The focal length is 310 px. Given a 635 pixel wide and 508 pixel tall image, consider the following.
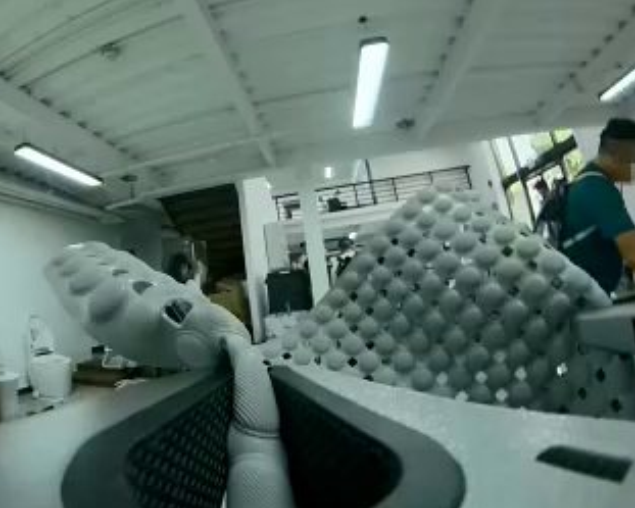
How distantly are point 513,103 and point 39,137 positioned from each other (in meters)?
5.56

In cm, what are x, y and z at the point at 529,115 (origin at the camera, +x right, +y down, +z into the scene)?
(313.4, -187.9, 389.8)

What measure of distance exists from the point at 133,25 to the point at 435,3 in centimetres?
206.8

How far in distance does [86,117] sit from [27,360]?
313.7 centimetres

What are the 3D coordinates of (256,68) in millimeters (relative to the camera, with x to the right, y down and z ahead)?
(-448, -1489, 2168)

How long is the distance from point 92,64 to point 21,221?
2690 mm

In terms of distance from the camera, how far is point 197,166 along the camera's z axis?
3.83m

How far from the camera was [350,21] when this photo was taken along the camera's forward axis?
6.064 feet

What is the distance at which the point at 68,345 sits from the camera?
11.556ft

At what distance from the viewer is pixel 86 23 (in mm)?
1240

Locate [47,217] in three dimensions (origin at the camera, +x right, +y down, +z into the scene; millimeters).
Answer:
(-3717, -437, 3269)

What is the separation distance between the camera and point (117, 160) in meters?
2.90

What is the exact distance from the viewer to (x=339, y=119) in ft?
10.88

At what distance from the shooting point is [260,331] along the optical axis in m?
4.05

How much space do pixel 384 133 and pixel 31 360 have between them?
17.618ft

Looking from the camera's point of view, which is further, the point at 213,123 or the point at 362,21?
the point at 213,123

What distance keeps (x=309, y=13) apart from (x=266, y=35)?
34.3 centimetres

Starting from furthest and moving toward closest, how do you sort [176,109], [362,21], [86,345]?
[86,345], [176,109], [362,21]

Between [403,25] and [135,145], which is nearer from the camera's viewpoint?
[403,25]

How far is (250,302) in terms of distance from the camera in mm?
4096

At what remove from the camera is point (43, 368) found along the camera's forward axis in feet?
8.84

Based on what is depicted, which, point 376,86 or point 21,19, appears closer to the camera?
point 21,19

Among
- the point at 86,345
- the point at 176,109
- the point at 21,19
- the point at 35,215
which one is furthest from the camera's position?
the point at 86,345
